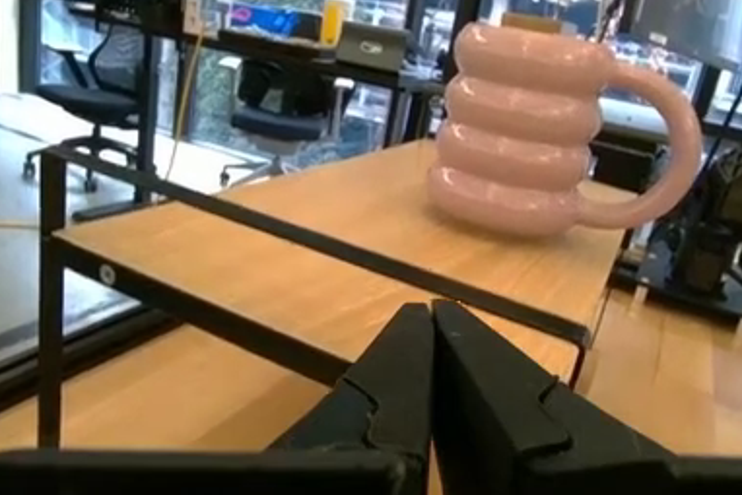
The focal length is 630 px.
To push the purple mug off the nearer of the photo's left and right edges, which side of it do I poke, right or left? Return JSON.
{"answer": "left"}

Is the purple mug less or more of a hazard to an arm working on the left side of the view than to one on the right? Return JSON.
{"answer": "less"}

